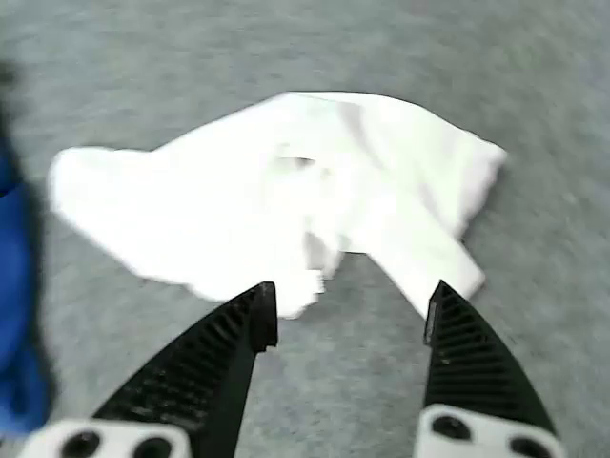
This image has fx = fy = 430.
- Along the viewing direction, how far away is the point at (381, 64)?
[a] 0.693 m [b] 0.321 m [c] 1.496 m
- b
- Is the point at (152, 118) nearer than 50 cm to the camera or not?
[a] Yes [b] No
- a
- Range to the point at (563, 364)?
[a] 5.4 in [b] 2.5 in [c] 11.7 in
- c
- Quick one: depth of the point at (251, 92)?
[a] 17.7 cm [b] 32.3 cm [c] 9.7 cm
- b
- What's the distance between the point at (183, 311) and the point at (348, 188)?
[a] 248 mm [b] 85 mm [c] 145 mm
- c
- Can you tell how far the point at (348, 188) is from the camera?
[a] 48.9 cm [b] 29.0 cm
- b
